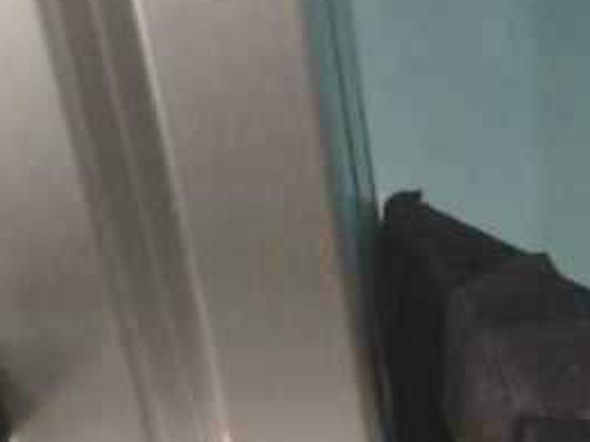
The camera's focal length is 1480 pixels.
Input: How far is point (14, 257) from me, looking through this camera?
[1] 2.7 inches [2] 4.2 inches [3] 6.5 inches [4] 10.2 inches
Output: 2
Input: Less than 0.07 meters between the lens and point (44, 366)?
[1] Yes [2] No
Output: 2
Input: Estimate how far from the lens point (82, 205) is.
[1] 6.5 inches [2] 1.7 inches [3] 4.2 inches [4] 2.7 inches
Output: 3
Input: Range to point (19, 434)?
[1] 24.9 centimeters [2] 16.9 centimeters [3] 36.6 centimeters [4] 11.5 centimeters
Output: 4
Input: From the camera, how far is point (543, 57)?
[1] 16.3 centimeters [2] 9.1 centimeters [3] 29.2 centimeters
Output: 3
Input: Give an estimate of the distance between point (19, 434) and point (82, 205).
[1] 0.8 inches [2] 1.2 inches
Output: 1
